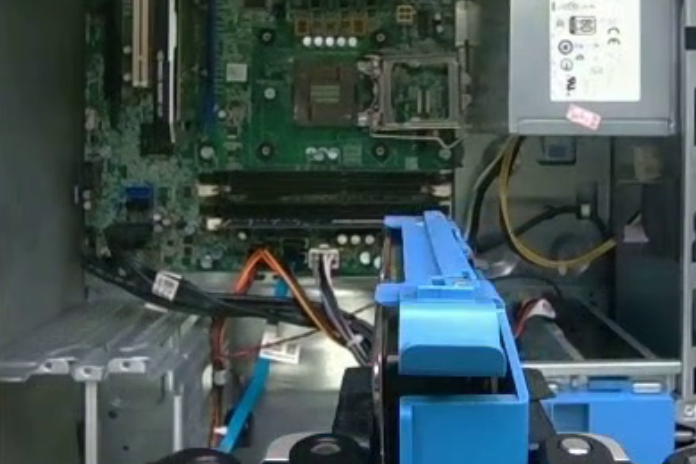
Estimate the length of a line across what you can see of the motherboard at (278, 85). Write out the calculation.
True size ≈ 24.5 cm
Endpoints: (86, 82), (462, 88)
Size in pixels = sqrt((462 - 86)^2 + (88 - 82)^2) = 376 px
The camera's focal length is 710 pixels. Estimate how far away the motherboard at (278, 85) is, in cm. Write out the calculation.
Depth = focal length * true size / size in pixels = 710 * 24.5 / 376 = 46.3 cm
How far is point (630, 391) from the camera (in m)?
0.325
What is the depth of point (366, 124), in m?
0.467
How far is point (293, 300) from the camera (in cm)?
42.4
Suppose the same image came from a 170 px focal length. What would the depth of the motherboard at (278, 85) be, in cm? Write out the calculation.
Depth = focal length * true size / size in pixels = 170 * 24.5 / 376 = 11.1 cm
